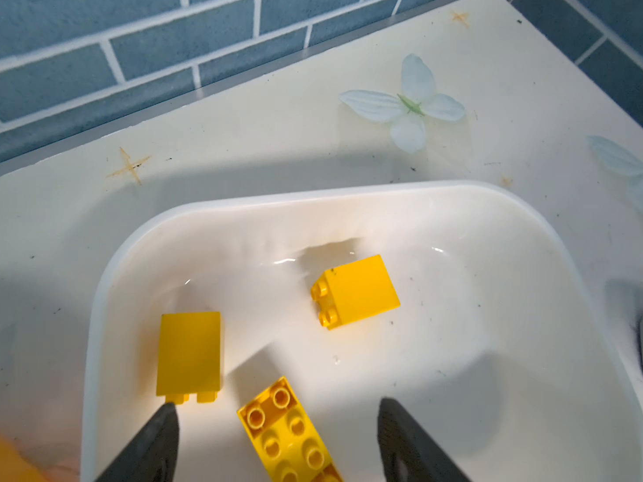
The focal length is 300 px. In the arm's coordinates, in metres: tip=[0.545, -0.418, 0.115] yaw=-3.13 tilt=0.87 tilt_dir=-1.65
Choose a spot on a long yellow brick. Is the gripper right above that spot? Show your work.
Long yellow brick: pixel (287, 434)
Where the gripper would land: (260, 396)
Error right in the picture ≈ 0.015 m
Error up in the picture ≈ -0.016 m
Picture right, in the arm's axes = (cos(yaw), sin(yaw)) = (cos(-3.13), sin(-3.13)) = (-1.000, -0.012)
Picture up, in the arm's axes = (-sin(yaw), cos(yaw)) = (0.012, -1.000)
Move = error right · picture right + error up · picture up = 0.015 · (-1.000, -0.012) + (-0.016) · (0.012, -1.000) = (-0.015, 0.016) m
Target = tip + move = (0.545, -0.418) + (-0.015, 0.016) = (0.530, -0.402) m
Length of the move = √((-0.015)² + 0.016²) = 0.022 m
Lined up (within 0.02 m)? 0.022 ≥ 0.02, so no
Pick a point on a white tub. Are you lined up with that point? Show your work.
White tub: pixel (278, 202)
Where the gripper would land: (260, 396)
Error right in the picture ≈ 0.005 m
Error up in the picture ≈ 0.089 m
Picture right, in the arm's axes = (cos(yaw), sin(yaw)) = (cos(-3.13), sin(-3.13)) = (-1.000, -0.012)
Picture up, in the arm's axes = (-sin(yaw), cos(yaw)) = (0.012, -1.000)
Move = error right · picture right + error up · picture up = 0.005 · (-1.000, -0.012) + 0.089 · (0.012, -1.000) = (-0.004, -0.089) m
Target = tip + move = (0.545, -0.418) + (-0.004, -0.089) = (0.541, -0.507) m
Length of the move = √((-0.004)² + (-0.089)²) = 0.089 m
Lined up (within 0.02 m)? 0.089 ≥ 0.02, so no
